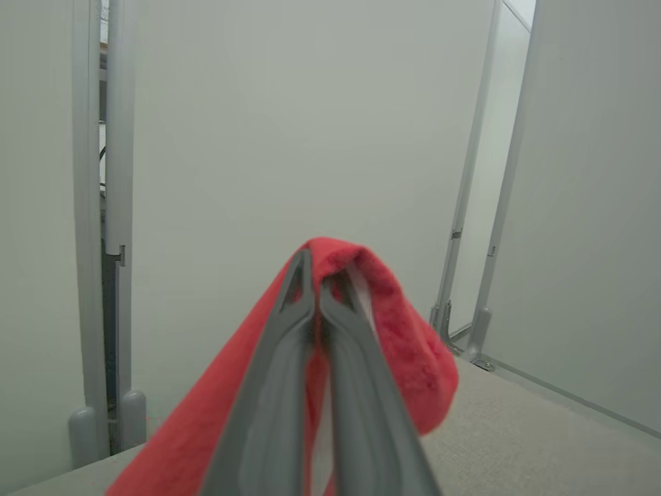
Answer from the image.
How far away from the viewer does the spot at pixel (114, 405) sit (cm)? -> 56.8 cm
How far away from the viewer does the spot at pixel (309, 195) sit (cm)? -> 71.5 cm
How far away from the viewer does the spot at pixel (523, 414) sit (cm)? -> 44.1 cm
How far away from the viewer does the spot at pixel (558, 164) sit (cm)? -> 84.5 cm
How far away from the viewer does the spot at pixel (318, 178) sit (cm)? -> 71.6 cm
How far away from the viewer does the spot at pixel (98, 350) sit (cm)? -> 52.7 cm
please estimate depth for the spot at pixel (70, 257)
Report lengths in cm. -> 47.1 cm
